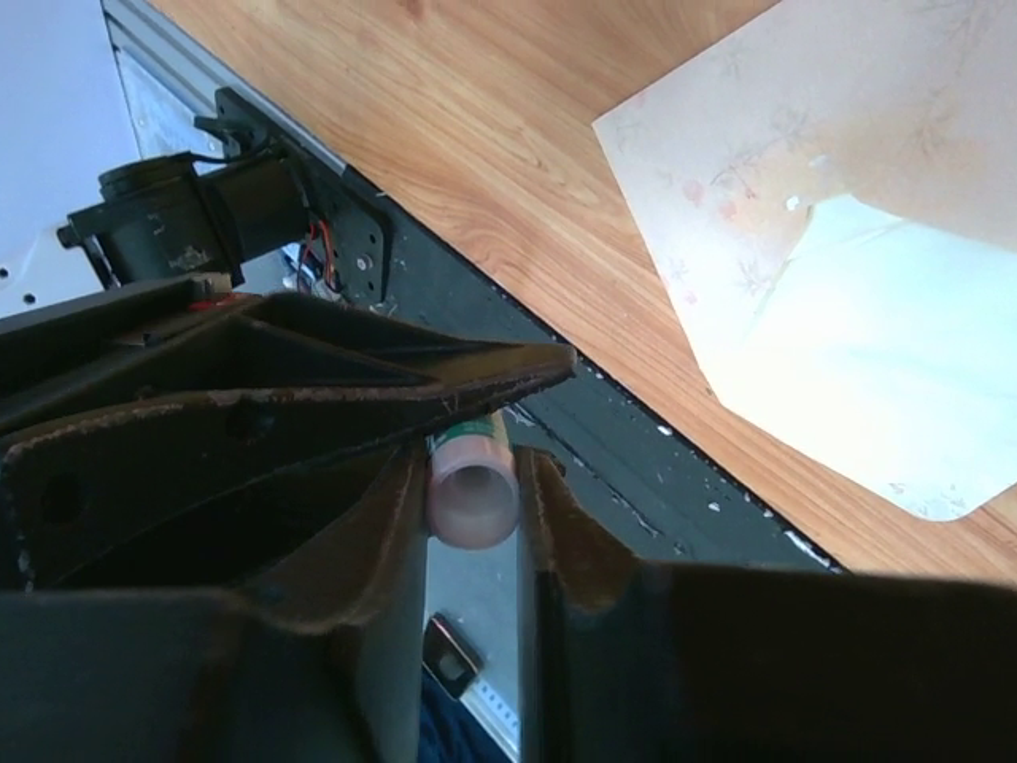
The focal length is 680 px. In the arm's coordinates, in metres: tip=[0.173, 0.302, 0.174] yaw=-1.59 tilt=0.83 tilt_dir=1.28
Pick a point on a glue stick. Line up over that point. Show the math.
Glue stick: pixel (471, 491)
Where the gripper would land: (797, 226)
Offset right in the picture ≈ 0.021 m (as if seen from straight overhead; perspective puts the point's pixel left of the landing spot)
Offset up in the picture ≈ 0.014 m (as if seen from straight overhead; perspective puts the point's pixel below the landing spot)
Picture right, in the arm's axes = (cos(yaw), sin(yaw)) = (cos(-1.59), sin(-1.59)) = (-0.019, -1.000)
Picture up, in the arm's axes = (-sin(yaw), cos(yaw)) = (1.000, -0.019)
Move = offset right × picture right + offset up × picture up = 0.021 × (-0.019, -1.000) + 0.014 × (1.000, -0.019) = (0.014, -0.021) m
New position = tip + move = (0.173, 0.302) + (0.014, -0.021) = (0.187, 0.281) m
Distance to move = √(0.014² + (-0.021)²) = 0.025 m
Lined up to begin with (within 0.02 m)? 0.025 ≥ 0.02, so no
